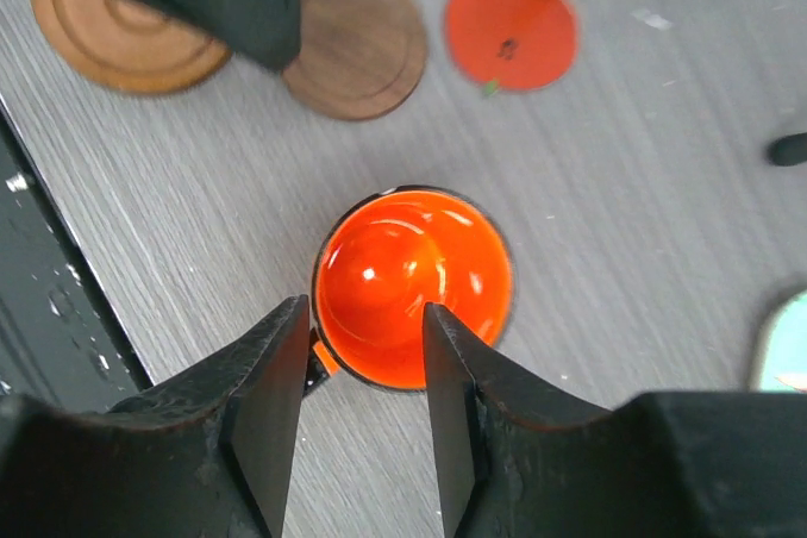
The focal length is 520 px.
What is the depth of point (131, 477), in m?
0.048
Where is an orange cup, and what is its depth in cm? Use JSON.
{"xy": [412, 251], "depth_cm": 28.4}
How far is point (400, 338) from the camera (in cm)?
28.5
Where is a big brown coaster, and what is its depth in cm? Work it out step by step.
Location: (136, 50)
Edge pixels: (32, 4), (201, 80)
Apparent span = √((201 − 32)² + (80 − 4)²) = 185 px
True span ≈ 9.5 cm
Depth = focal length × true span / apparent span = 520 × 9.5 / 185 = 26.7 cm
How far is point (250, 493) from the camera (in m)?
0.080
